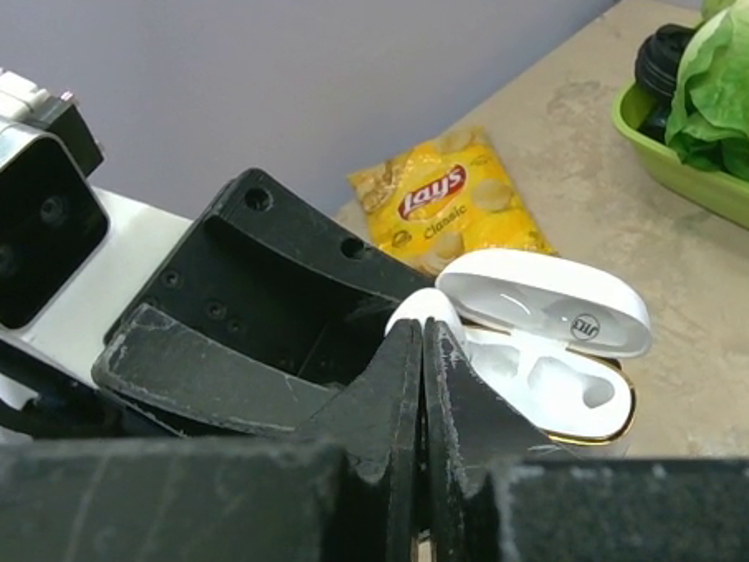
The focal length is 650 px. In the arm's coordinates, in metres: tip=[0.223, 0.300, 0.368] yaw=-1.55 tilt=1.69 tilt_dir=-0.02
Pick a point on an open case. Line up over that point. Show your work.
Open case: pixel (558, 374)
Going straight down, the gripper lands: below the picture
Gap right in the picture ≈ 0.026 m
Gap up in the picture ≈ -0.004 m
Picture right, in the arm's axes = (cos(yaw), sin(yaw)) = (cos(-1.55), sin(-1.55)) = (0.021, -1.000)
Picture up, in the arm's axes = (-sin(yaw), cos(yaw)) = (1.000, 0.021)
Move = gap right · picture right + gap up · picture up = 0.026 · (0.021, -1.000) + (-0.004) · (1.000, 0.021) = (-0.003, -0.026) m
New position = tip + move = (0.223, 0.300) + (-0.003, -0.026) = (0.220, 0.274) m
Distance to move = √((-0.003)² + (-0.026)²) = 0.026 m
Lined up already (within 0.02 m)? 0.026 ≥ 0.02, so no
